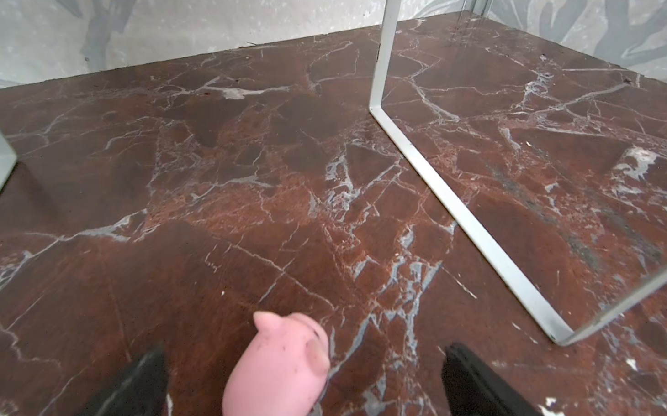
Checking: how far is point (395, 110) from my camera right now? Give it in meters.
0.28 m
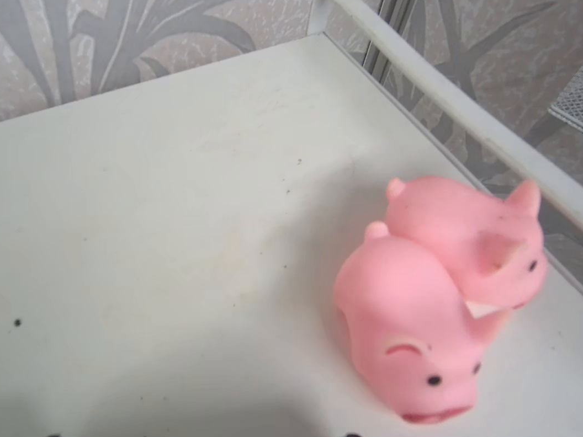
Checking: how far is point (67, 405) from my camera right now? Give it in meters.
0.09 m
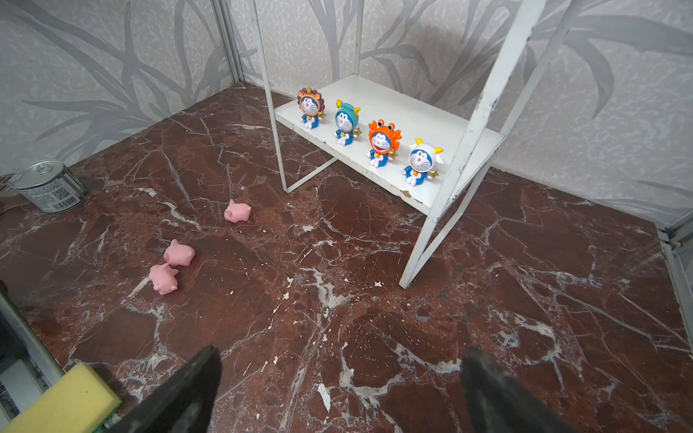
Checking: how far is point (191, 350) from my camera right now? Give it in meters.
0.32 m
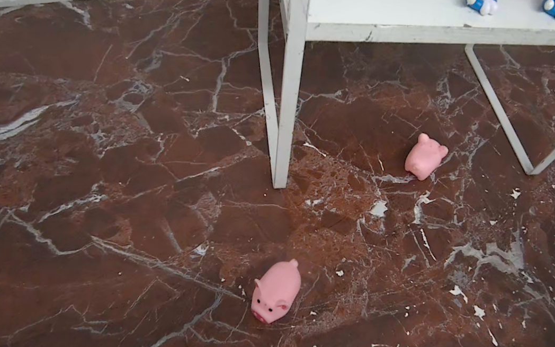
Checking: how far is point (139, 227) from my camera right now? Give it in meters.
0.32 m
